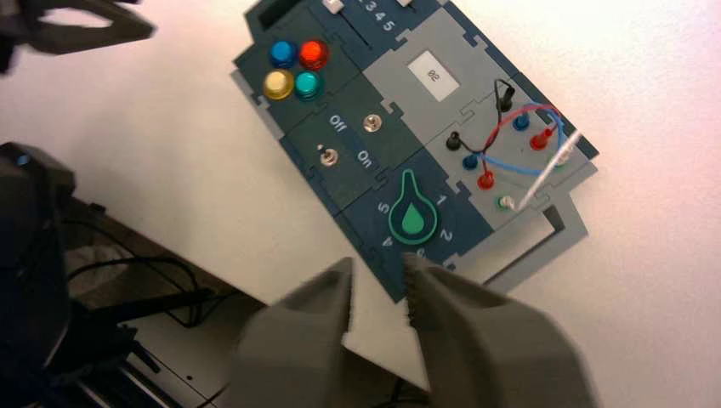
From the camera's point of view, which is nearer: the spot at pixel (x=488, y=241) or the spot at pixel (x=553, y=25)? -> the spot at pixel (x=488, y=241)
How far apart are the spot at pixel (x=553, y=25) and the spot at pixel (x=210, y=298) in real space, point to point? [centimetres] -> 79.6cm
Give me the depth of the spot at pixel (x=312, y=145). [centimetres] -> 35.8cm
